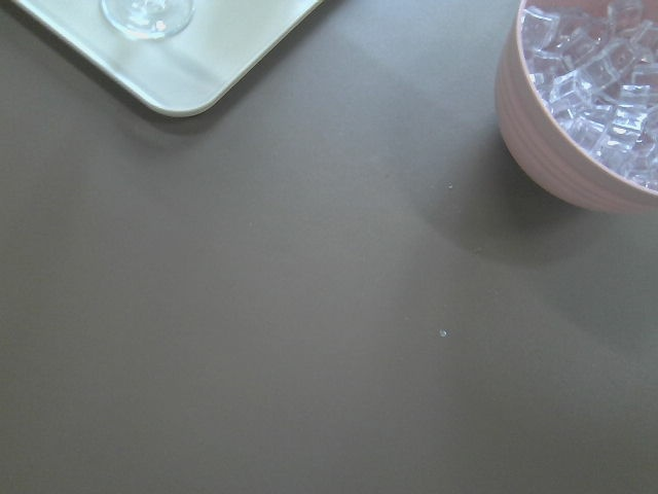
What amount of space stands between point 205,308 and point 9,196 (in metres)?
0.14

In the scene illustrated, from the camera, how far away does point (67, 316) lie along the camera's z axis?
0.997 feet

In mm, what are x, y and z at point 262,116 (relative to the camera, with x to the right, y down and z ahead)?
(-50, -100, 358)

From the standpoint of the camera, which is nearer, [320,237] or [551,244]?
[320,237]

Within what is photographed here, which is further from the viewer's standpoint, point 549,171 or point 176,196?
point 549,171

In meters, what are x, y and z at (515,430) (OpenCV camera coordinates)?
(0.139, 0.135, 0.358)

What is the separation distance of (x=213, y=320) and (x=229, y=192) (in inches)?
3.58

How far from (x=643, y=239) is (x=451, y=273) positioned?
0.19 metres

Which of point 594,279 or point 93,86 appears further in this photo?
point 594,279

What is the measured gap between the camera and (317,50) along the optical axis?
380mm

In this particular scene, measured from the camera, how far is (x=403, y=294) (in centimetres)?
35.7

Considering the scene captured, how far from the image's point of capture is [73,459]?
286mm

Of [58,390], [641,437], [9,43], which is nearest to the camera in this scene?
[58,390]

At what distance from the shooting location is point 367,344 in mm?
346

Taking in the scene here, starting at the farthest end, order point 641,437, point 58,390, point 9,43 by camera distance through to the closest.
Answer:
point 641,437 > point 9,43 > point 58,390

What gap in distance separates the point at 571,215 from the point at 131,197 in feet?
1.15

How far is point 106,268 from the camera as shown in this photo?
315 millimetres

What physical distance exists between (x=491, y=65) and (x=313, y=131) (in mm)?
182

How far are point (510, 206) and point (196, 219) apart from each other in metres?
0.25

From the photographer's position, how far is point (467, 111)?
0.40 meters

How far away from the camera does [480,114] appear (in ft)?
1.34

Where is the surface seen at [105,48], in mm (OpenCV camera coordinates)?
(-164, -147, 349)

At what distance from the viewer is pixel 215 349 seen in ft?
1.05
